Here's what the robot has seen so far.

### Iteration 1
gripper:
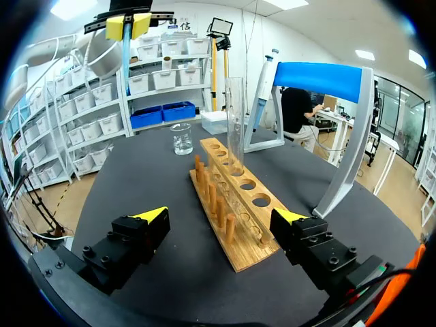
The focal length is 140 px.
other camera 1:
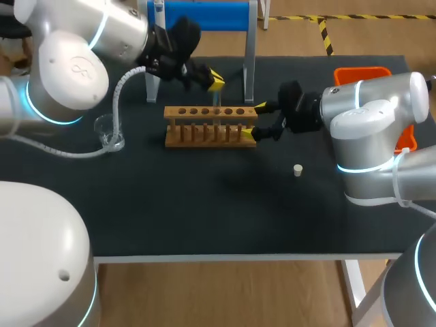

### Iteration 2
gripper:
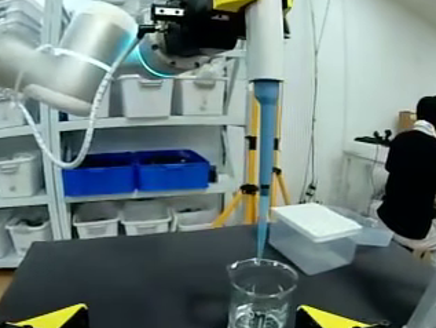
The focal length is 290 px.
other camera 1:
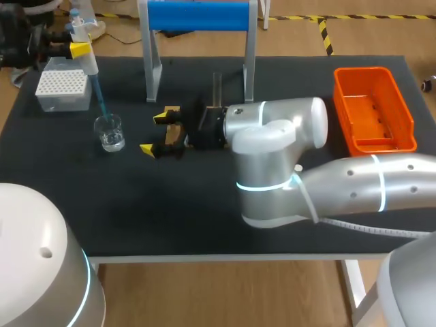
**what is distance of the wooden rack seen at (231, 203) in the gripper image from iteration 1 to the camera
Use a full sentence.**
The z-distance from the camera to the wooden rack seen at (231, 203) in the gripper image from iteration 1 is 0.236 m.

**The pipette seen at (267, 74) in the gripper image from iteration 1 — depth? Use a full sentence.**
The z-distance from the camera to the pipette seen at (267, 74) in the gripper image from iteration 1 is 0.290 m.

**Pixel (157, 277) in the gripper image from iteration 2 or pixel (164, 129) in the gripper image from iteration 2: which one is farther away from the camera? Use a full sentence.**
As for pixel (157, 277) in the gripper image from iteration 2 and pixel (164, 129) in the gripper image from iteration 2, the farther away is pixel (164, 129) in the gripper image from iteration 2.

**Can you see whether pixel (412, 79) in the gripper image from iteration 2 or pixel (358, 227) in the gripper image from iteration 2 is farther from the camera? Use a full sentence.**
Of the two, pixel (412, 79) in the gripper image from iteration 2 and pixel (358, 227) in the gripper image from iteration 2, the farther is pixel (412, 79) in the gripper image from iteration 2.

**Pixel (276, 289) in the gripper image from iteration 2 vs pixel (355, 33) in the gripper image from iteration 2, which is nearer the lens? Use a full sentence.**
Weighing pixel (276, 289) in the gripper image from iteration 2 against pixel (355, 33) in the gripper image from iteration 2 for camera distance, the nearer is pixel (276, 289) in the gripper image from iteration 2.

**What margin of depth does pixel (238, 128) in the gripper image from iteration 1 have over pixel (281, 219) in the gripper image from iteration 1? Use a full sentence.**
Along the depth axis, pixel (238, 128) in the gripper image from iteration 1 lies beyond pixel (281, 219) in the gripper image from iteration 1 by 0.079 m.

